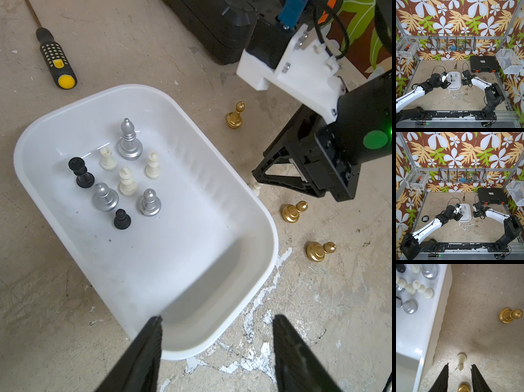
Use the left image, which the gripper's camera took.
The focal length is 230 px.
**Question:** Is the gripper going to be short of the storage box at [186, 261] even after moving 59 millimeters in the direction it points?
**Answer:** yep

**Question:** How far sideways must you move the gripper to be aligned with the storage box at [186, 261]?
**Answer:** Just about 39 millimeters left.

